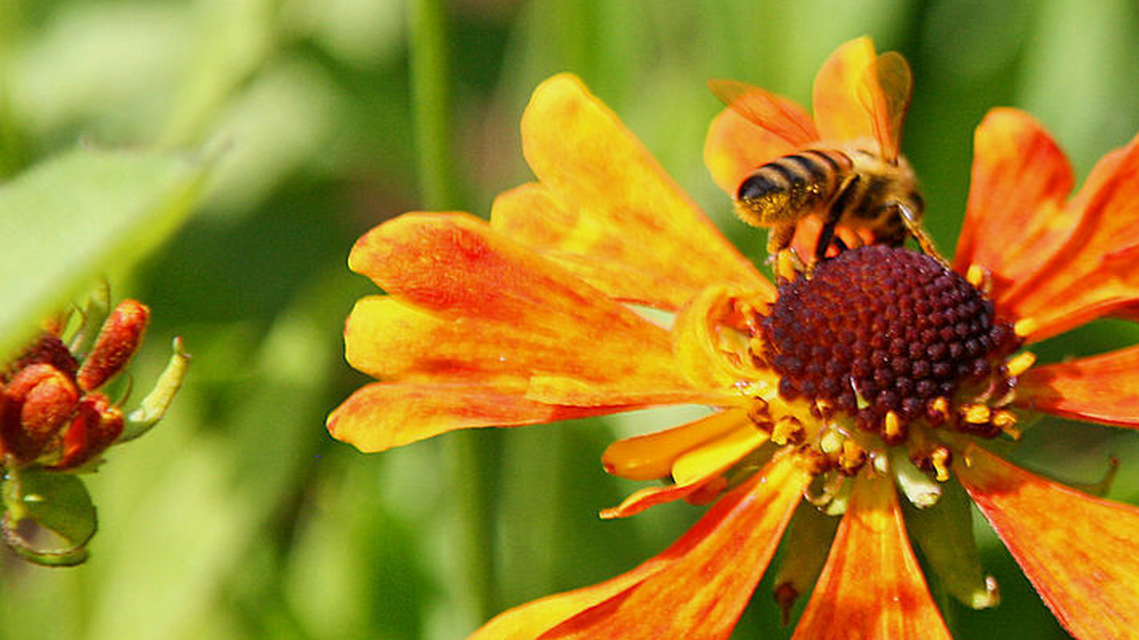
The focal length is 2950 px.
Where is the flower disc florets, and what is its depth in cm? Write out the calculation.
Location: (887, 342)
Edges: (762, 321), (1003, 361)
Apparent size = √((1003 − 762)² + (361 − 321)²) = 244 px
Actual size ≈ 1.4 cm
Depth = focal length × actual size / apparent size = 2950 × 1.4 / 244 = 16.9 cm
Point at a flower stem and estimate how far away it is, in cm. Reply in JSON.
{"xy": [427, 15], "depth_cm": 18.8}
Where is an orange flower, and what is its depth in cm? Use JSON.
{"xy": [889, 435], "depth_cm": 16.9}
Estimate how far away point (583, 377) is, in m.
0.171
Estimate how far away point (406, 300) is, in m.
0.167
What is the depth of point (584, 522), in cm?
23.7
